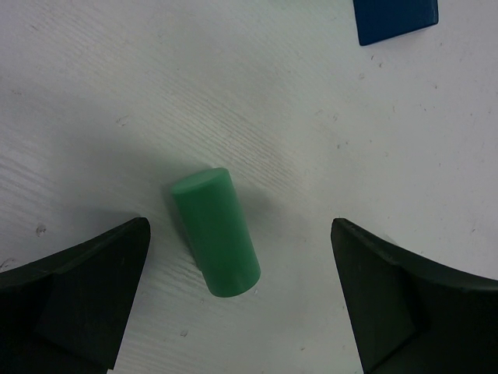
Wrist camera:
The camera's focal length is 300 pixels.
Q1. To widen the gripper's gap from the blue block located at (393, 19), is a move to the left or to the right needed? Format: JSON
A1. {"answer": "left"}

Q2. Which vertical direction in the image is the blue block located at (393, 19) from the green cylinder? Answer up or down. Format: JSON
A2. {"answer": "up"}

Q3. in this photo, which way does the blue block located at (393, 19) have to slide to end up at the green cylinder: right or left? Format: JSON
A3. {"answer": "left"}

